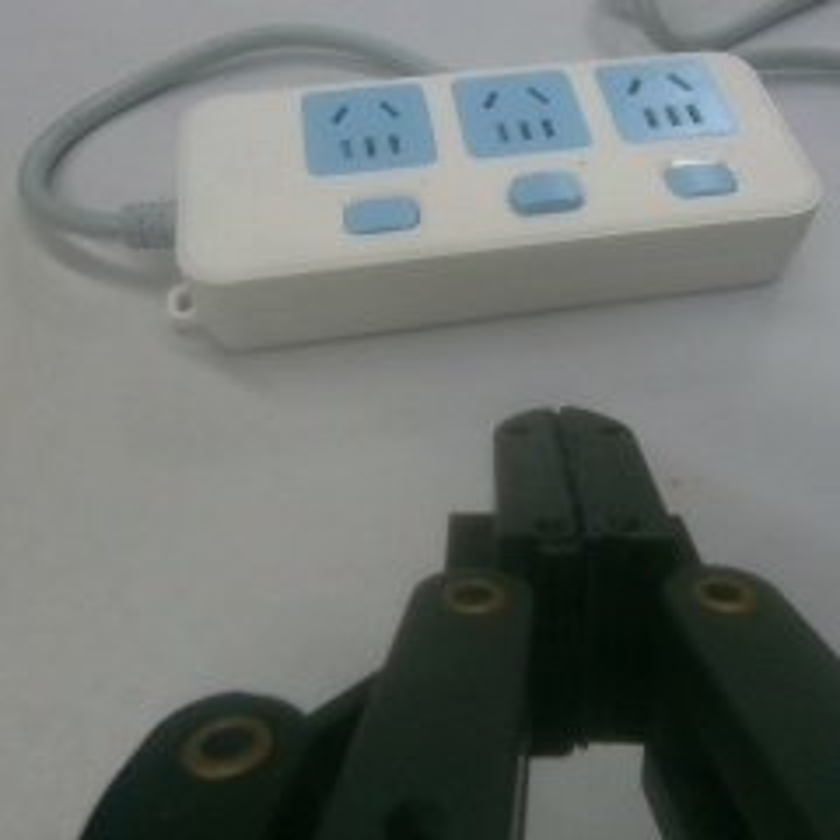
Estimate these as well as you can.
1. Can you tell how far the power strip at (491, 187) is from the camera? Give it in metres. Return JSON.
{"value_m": 0.196}
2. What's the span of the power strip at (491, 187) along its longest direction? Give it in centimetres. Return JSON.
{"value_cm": 16.5}
